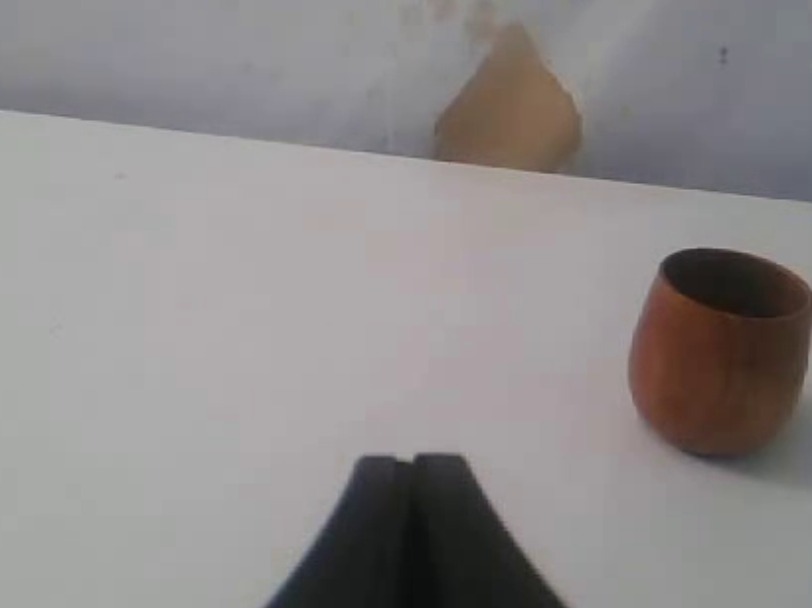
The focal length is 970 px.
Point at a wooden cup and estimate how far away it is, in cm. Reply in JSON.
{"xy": [720, 354], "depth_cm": 33.6}
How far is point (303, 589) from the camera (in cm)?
8.4
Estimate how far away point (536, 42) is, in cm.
60.0
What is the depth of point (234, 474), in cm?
34.4
